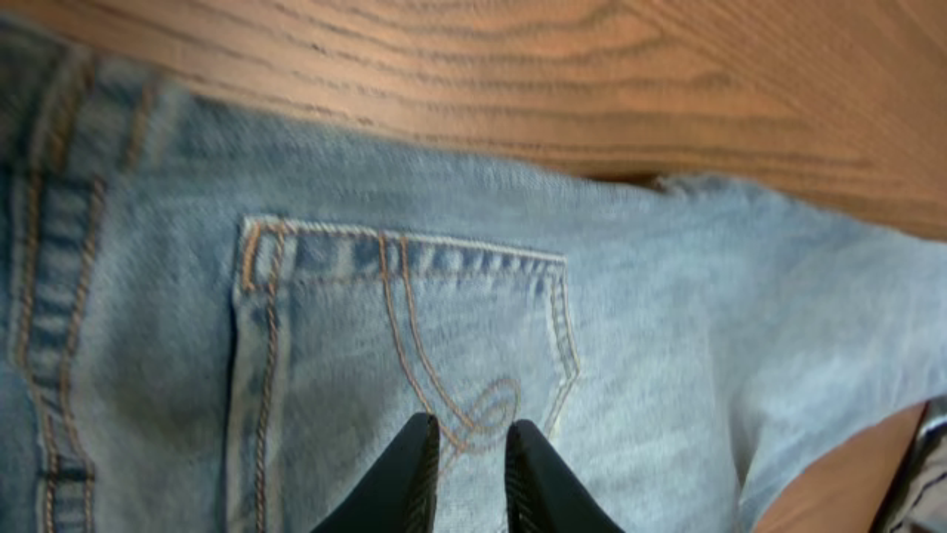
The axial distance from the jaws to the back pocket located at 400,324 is 70 mm.
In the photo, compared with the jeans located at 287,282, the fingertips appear lower.
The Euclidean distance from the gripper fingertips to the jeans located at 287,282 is 80 mm.
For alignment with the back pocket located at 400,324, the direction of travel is left.
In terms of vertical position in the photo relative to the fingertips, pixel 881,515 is further down.
